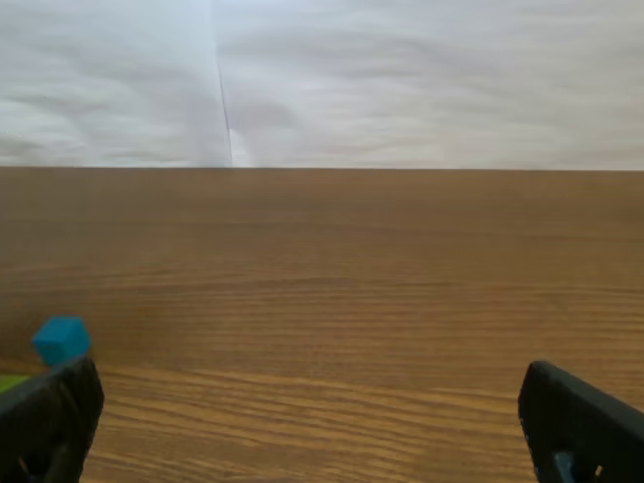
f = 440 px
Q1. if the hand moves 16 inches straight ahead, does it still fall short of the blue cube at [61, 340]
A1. no

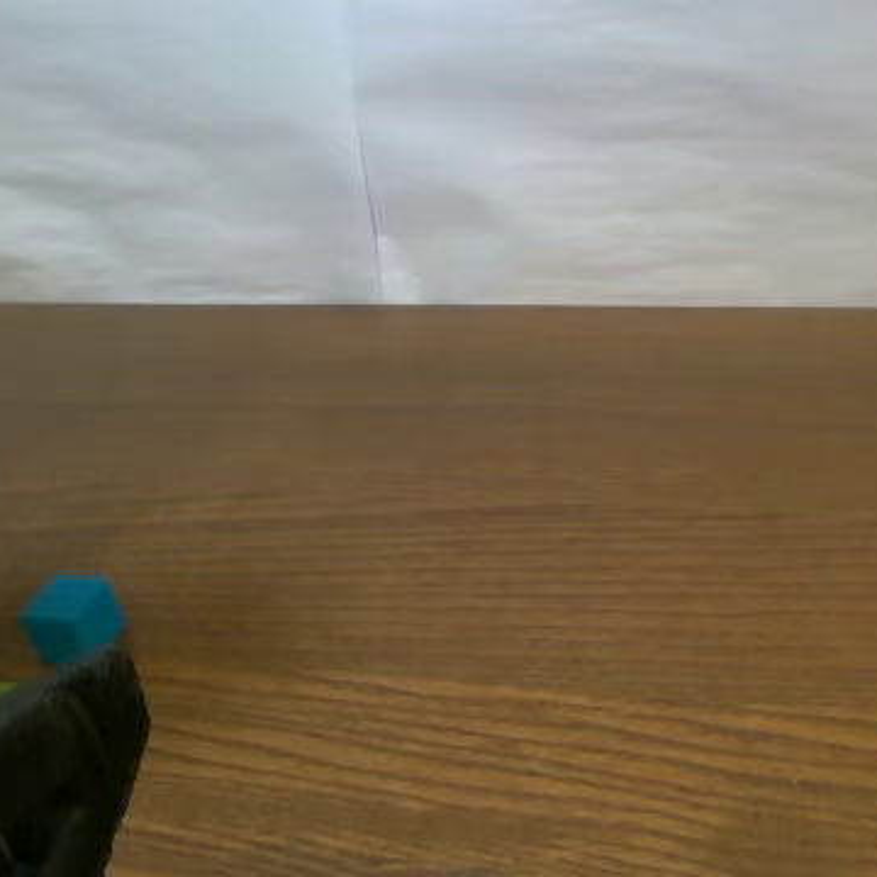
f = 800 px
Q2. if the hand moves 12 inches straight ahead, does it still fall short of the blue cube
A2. no

